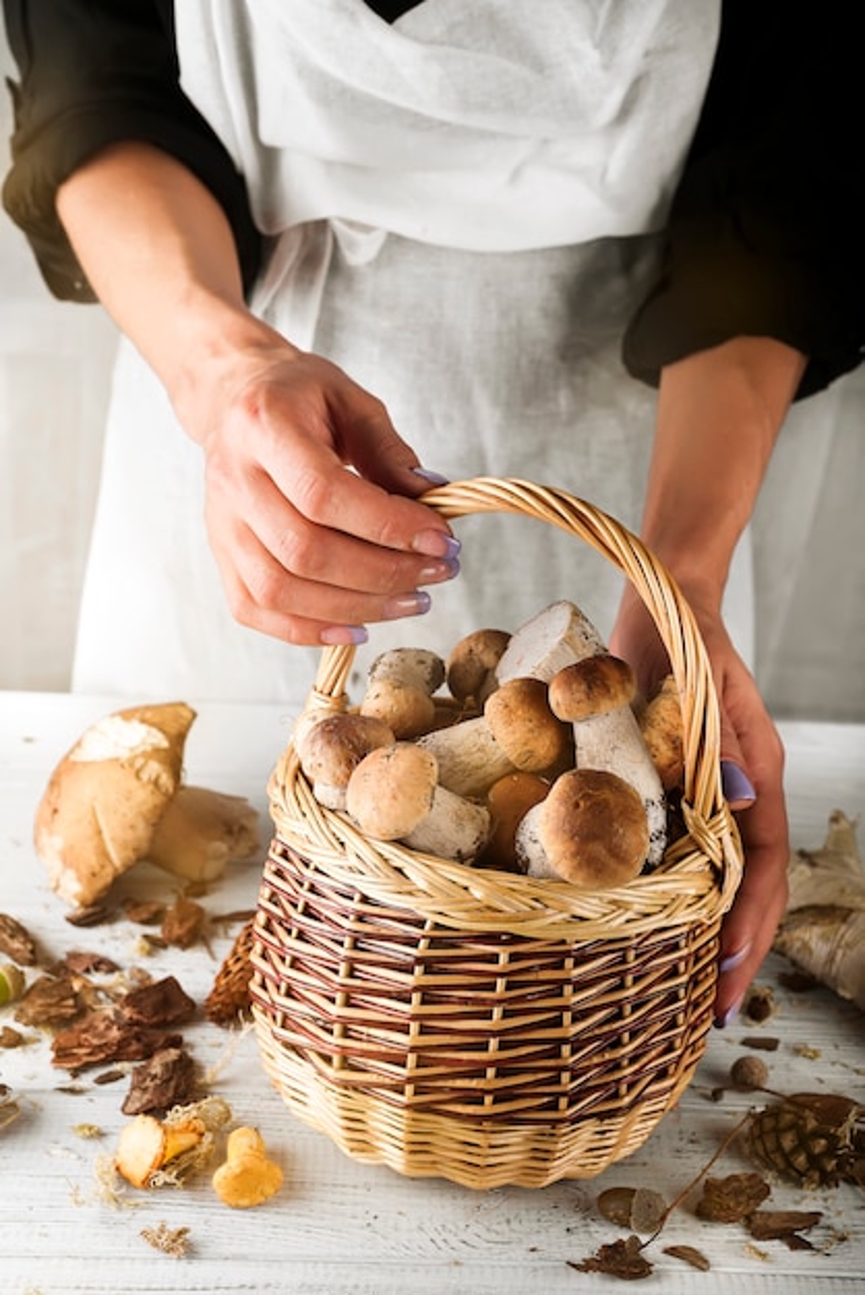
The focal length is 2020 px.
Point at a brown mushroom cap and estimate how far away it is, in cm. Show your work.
Location: (594, 830)
Edge pixels: (570, 770), (615, 886)
Span in pixels = sqrt((615 - 570)**2 + (886 - 770)**2) = 124 px
Real span ~ 4.9 cm
Distance from the camera = focal length * real span / span in pixels = 2020 * 4.9 / 124 = 79.8 cm
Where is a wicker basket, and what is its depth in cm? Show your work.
Location: (493, 956)
Edge pixels: (394, 1167), (661, 571)
Span in pixels = sqrt((661 - 394)**2 + (1167 - 571)**2) = 653 px
Real span ~ 26.8 cm
Distance from the camera = focal length * real span / span in pixels = 2020 * 26.8 / 653 = 82.9 cm
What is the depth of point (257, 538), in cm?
89.1
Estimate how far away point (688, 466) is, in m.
1.122
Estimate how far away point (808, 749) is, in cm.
130.4
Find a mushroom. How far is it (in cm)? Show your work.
Location: (135, 807)
Edge pixels: (34, 824), (245, 801)
Span in pixels = sqrt((245 - 34)**2 + (824 - 801)**2) = 212 px
Real span ~ 11.0 cm
Distance from the camera = focal length * real span / span in pixels = 2020 * 11.0 / 212 = 104.8 cm
